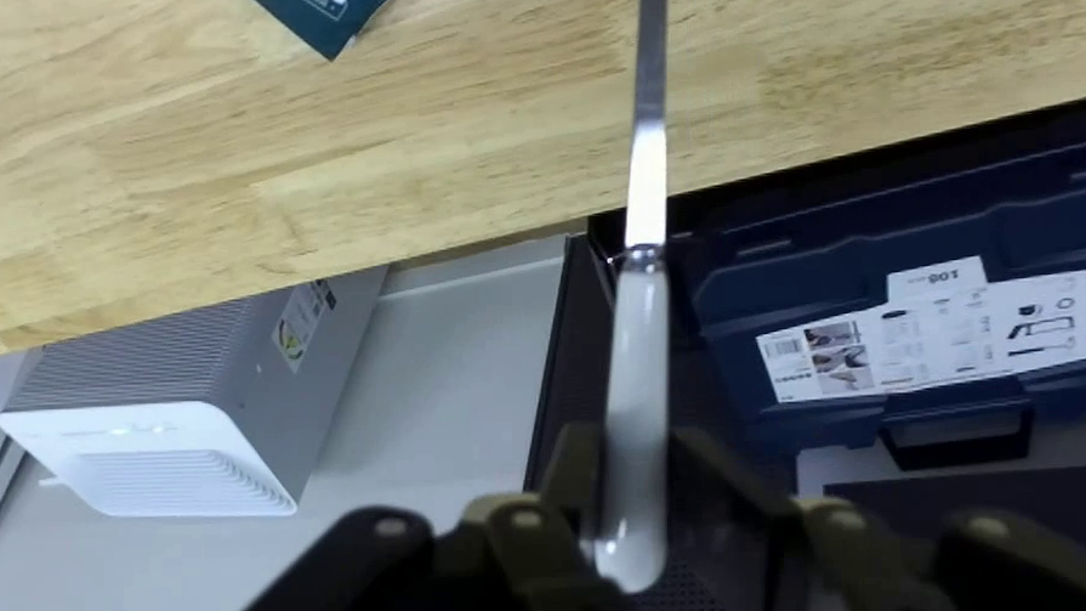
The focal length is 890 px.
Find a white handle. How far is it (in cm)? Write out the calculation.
Pixel: (643, 516)
Endpoints: (604, 427), (668, 427)
Size in pixels = 668 − 604 = 64 px
Physical size ≈ 1.2 cm
Depth = focal length × physical size / size in pixels = 890 × 1.2 / 64 = 16.7 cm
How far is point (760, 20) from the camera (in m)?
0.358
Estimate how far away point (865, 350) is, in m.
0.780
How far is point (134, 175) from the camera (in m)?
0.488
